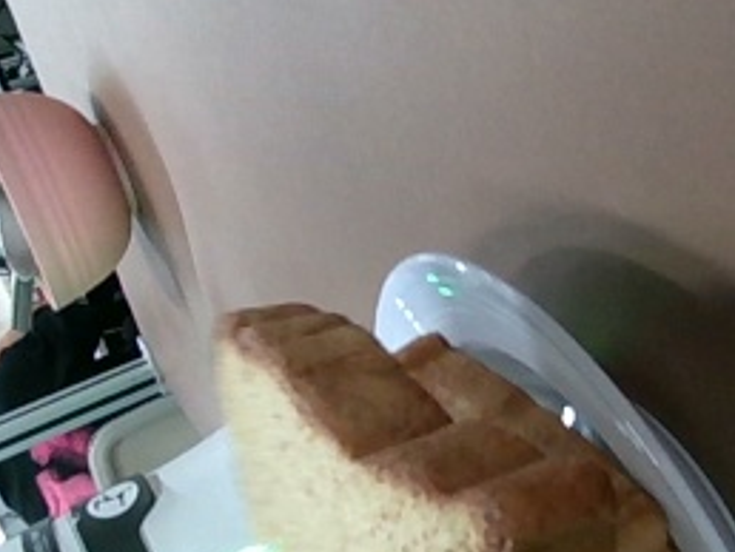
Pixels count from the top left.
How far would I have to move to get from the surface at (522,368) to the slice at (411,516) in a straight line? Round it. Say it as you would aloud.
Answer: Twelve centimetres
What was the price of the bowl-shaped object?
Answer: The photo cannot tell.
I need to know if the slice at (411,516) is closer than 29 centimetres to the camera. (yes/no)
Answer: Yes
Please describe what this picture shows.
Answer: The picture shows pieces of brown-crusted bread or cake by a shiny, pale plate-like dish on a plain surface, with a pink bowl-shaped object and a cluttered area in the background.
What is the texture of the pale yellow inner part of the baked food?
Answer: It has a porous, crumbly-looking texture.
